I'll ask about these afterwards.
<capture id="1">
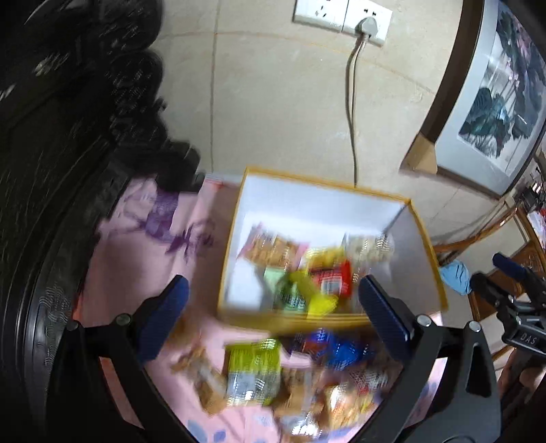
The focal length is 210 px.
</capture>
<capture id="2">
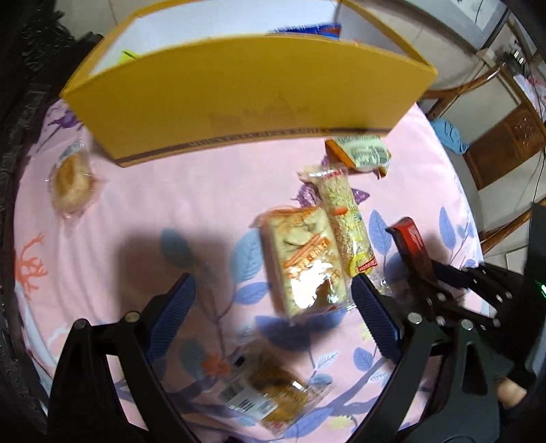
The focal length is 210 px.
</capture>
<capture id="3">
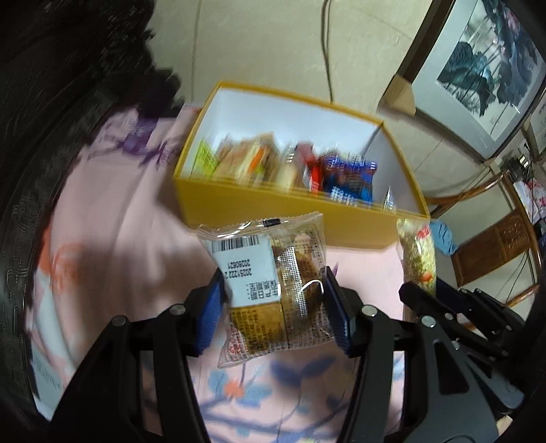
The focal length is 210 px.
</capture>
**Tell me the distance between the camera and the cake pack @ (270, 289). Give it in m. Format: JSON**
{"answer_m": 0.101}

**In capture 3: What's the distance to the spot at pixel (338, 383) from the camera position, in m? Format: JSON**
{"answer_m": 0.203}

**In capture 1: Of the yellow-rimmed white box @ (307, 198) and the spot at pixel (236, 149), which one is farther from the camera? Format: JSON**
{"answer": "spot at pixel (236, 149)"}

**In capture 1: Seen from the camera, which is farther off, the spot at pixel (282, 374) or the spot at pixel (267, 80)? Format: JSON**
{"answer": "spot at pixel (267, 80)"}

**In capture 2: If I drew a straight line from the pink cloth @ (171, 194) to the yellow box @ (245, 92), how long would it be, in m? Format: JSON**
{"answer_m": 0.116}

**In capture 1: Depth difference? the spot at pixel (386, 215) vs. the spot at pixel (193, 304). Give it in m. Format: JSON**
{"answer_m": 0.102}

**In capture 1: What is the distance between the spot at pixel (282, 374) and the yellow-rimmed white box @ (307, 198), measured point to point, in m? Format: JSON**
{"answer_m": 0.295}

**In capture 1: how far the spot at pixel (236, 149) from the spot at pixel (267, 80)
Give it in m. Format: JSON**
{"answer_m": 0.173}

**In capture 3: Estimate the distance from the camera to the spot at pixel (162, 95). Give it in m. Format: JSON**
{"answer_m": 0.342}

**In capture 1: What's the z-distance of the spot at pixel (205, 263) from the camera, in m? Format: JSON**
{"answer_m": 0.342}

